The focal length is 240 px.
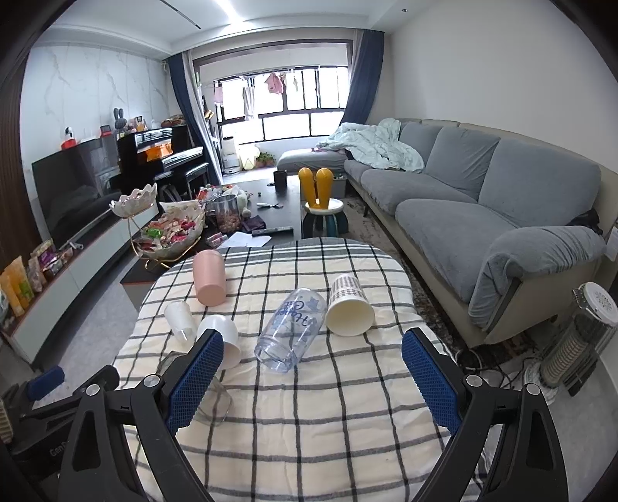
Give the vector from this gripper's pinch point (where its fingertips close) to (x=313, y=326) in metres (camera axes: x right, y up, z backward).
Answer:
(0.000, -0.049, -0.201)

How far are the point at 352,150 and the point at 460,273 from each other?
1.899 meters

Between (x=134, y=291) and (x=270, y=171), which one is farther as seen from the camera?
(x=270, y=171)

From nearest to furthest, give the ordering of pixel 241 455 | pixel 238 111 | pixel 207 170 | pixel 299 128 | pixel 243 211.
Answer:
pixel 241 455, pixel 243 211, pixel 207 170, pixel 238 111, pixel 299 128

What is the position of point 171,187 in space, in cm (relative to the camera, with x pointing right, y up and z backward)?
(-155.5, 86.8, -218.9)

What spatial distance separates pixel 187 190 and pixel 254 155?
7.709 feet

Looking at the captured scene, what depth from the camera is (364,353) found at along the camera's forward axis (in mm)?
334

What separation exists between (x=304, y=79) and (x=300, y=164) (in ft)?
9.018

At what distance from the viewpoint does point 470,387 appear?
0.061 meters

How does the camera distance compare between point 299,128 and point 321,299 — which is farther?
point 299,128

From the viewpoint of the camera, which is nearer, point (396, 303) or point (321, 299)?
point (321, 299)

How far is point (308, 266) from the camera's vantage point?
20.90 inches

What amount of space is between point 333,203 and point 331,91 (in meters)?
3.756

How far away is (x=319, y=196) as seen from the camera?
1447mm

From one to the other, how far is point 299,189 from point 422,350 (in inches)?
55.44

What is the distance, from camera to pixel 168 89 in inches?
93.06

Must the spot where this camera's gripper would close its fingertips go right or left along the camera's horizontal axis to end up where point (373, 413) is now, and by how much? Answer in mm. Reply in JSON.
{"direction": "right", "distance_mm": 76}

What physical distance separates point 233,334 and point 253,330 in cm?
6.5

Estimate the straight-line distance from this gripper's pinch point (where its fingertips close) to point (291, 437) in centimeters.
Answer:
20.2

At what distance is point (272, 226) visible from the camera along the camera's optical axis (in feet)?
3.090

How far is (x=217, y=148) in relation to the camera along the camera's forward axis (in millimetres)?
3819

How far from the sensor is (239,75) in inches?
119.08

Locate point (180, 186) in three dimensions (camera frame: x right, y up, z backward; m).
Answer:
(-1.523, 0.912, -2.332)

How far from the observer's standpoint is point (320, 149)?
8.724ft

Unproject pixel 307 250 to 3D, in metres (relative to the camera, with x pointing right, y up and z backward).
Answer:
(-0.012, 0.037, -0.583)

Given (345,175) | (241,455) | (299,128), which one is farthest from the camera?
(299,128)

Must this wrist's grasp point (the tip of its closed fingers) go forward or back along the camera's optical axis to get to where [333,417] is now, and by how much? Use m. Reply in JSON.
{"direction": "forward", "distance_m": 0.126}
